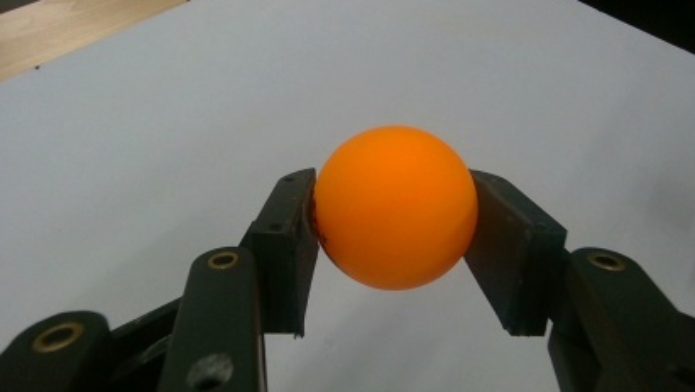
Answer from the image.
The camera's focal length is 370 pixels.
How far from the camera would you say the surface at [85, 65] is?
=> around 24.3cm
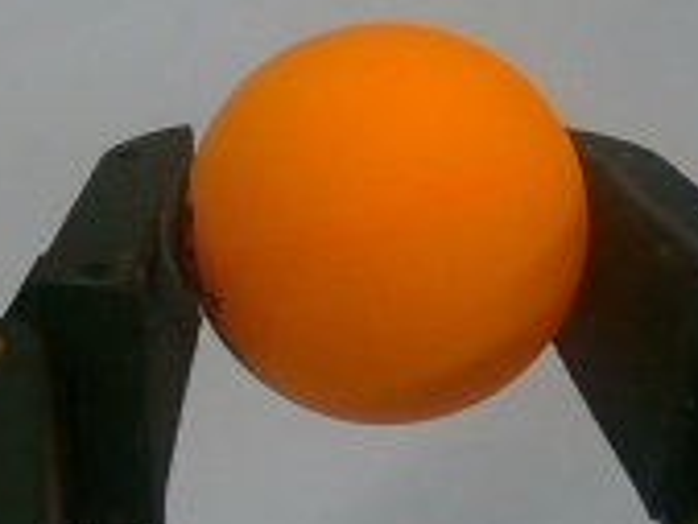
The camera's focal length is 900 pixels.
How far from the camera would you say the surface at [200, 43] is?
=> around 30.6cm
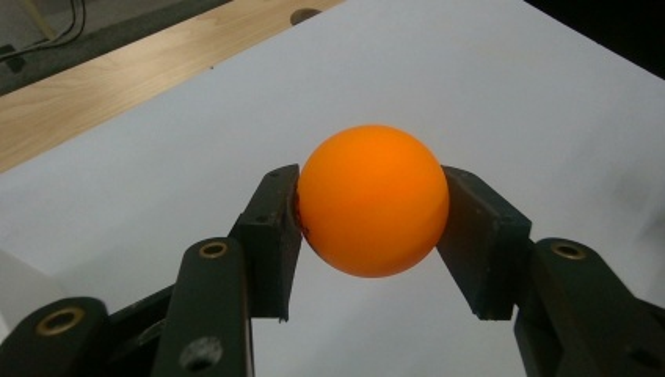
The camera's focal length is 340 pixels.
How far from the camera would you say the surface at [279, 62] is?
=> around 35.0cm
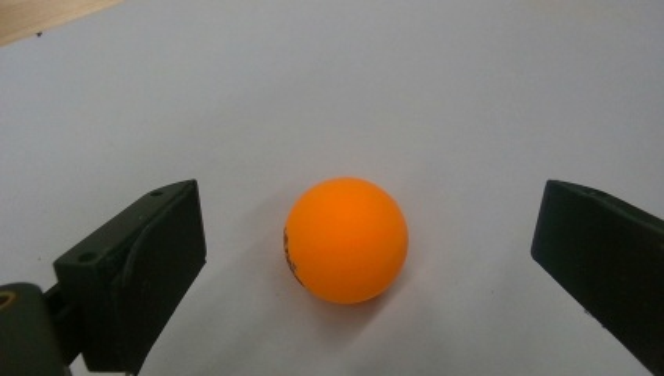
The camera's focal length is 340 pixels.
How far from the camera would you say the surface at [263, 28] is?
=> around 19.4cm
